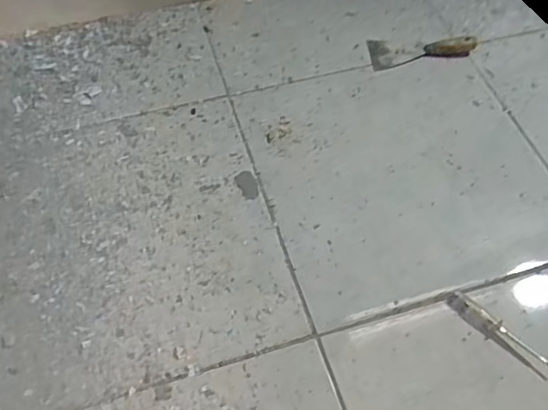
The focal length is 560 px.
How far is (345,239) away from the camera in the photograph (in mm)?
726

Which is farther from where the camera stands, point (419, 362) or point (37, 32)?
point (37, 32)

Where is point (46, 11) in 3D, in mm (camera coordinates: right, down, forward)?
(-371, -316, 910)

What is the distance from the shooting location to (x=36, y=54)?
2.918 feet

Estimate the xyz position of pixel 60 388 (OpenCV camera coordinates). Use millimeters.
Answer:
(-239, 205, 625)

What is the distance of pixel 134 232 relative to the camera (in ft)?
2.385

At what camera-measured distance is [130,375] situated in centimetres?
63.2

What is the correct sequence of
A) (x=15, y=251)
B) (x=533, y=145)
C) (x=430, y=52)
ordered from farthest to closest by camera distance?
(x=430, y=52), (x=533, y=145), (x=15, y=251)

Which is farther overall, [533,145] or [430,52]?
[430,52]

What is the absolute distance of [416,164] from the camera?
782 mm

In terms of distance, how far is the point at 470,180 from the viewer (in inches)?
30.35

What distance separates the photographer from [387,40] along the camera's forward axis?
906mm

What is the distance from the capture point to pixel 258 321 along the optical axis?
0.668 meters

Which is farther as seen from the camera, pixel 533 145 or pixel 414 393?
pixel 533 145

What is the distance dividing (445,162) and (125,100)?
1.574 ft

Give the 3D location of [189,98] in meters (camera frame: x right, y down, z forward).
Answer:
(-0.128, -0.162, 0.849)

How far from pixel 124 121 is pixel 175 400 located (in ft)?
1.358

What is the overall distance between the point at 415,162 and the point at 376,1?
0.342m

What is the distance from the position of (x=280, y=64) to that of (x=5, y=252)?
48.6cm

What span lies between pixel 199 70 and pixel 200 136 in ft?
0.422

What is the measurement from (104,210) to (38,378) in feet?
0.738

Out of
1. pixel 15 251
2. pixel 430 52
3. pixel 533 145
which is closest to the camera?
pixel 15 251

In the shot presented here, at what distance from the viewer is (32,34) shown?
2.997 feet
